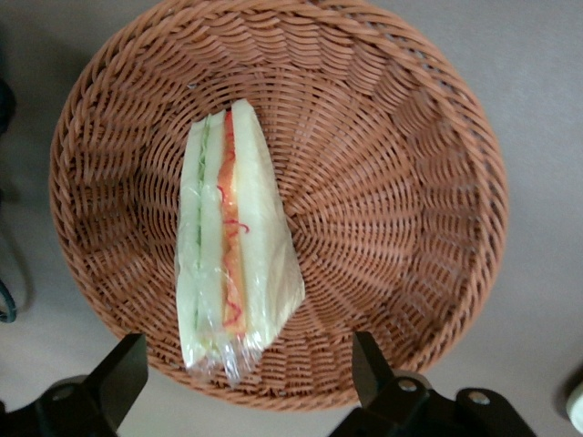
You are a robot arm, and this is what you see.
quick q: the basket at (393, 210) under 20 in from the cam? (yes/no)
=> Yes
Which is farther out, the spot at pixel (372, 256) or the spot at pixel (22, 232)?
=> The spot at pixel (22, 232)
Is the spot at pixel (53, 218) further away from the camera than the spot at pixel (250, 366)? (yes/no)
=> Yes
